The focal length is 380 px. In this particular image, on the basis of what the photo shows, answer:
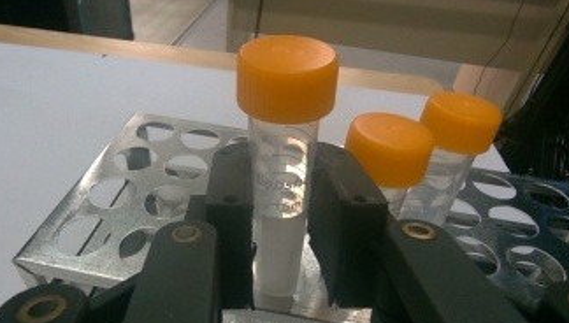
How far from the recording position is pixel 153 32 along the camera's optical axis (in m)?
2.339

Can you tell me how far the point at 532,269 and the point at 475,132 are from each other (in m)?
0.073

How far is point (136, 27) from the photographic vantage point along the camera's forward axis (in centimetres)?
239.2

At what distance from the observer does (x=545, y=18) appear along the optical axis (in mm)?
1393

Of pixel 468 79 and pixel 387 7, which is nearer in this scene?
pixel 387 7

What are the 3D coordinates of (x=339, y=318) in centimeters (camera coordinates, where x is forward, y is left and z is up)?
(11.4, -1.6, -4.7)

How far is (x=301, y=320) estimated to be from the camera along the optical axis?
104 mm

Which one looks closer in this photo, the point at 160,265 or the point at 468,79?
the point at 160,265

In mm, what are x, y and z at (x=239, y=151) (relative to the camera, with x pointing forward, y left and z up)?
(98, 12, 2)

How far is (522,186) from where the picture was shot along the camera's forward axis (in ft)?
0.612

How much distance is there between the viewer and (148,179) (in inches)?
6.12

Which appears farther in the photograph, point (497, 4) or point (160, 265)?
point (497, 4)

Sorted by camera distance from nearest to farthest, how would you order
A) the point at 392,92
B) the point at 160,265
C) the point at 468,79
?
1. the point at 160,265
2. the point at 392,92
3. the point at 468,79

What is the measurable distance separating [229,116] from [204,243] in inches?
11.23

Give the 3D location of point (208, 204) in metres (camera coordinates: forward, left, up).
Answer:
(0.075, 0.015, -0.009)

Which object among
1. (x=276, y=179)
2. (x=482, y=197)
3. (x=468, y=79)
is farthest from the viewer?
(x=468, y=79)

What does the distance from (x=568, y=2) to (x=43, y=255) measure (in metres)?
1.686

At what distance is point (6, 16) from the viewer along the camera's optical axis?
1.204 m

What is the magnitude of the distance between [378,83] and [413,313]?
44.8 cm

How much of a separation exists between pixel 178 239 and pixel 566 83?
1401 mm

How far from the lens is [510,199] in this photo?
0.585 ft

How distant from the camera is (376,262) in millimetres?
80

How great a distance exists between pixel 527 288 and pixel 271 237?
0.288ft
